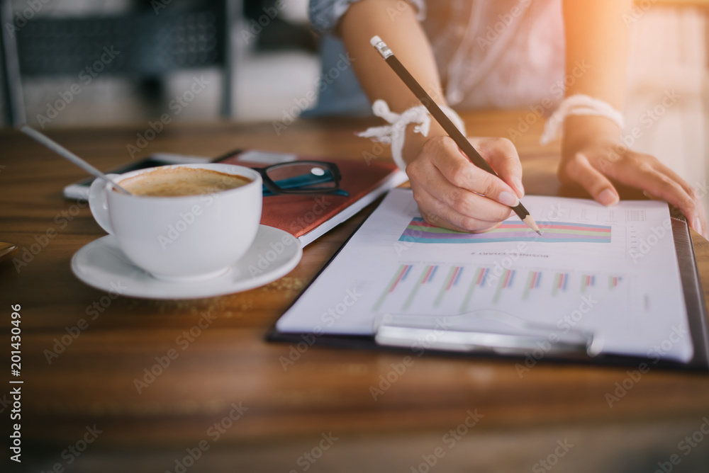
Q: the depth at the white saucer?
A: 23.4 centimeters
B: 11.6 centimeters
C: 94.6 centimeters
D: 47.0 centimeters
A: D: 47.0 centimeters
Q: distance from camera to the red notebook?
A: 34.4 centimeters
B: 61.8 centimeters
C: 111.1 centimeters
D: 199.7 centimeters
A: B: 61.8 centimeters
Q: What's the depth to the black pencil?
A: 90.7 centimeters
B: 58.5 centimeters
A: B: 58.5 centimeters
Q: What's the z-distance of the clipboard clip from the camera?
A: 89.4 centimeters
B: 9.6 centimeters
C: 42.4 centimeters
D: 20.2 centimeters
A: C: 42.4 centimeters
Q: What depth does the camera see the white paper document at?
A: 49.0 centimeters
B: 30.2 centimeters
A: A: 49.0 centimeters
